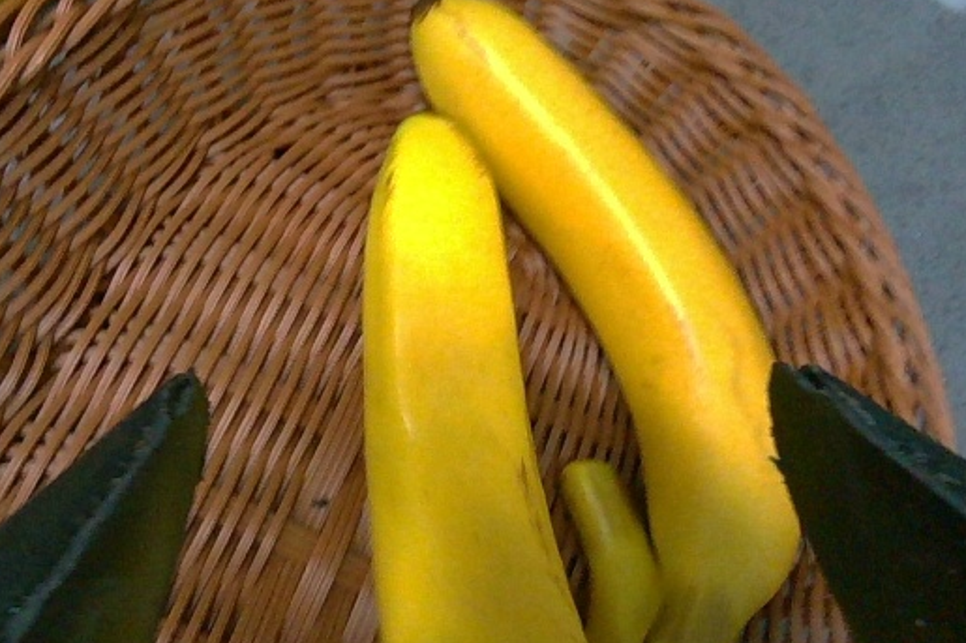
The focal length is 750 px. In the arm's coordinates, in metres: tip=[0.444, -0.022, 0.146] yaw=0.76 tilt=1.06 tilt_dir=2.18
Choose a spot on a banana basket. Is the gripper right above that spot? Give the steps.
Banana basket: pixel (113, 197)
Where the gripper would land: (313, 511)
Offset right in the image: about -0.063 m
Offset up in the image: about 0.074 m
Image right, in the arm's axes = (cos(yaw), sin(yaw)) = (cos(0.76), sin(0.76)) = (0.725, 0.689)
Image up, in the arm's axes = (-sin(yaw), cos(yaw)) = (-0.689, 0.725)
Move = offset right * image right + offset up * image up = -0.063 * (0.725, 0.689) + 0.074 * (-0.689, 0.725) = (-0.097, 0.010) m
Target = tip + move = (0.444, -0.022) + (-0.097, 0.010) = (0.347, -0.012) m
Length of the move = sqrt((-0.097)^2 + 0.010^2) = 0.098 m
Lined up (within 0.02 m)? 0.098 >= 0.02, so no
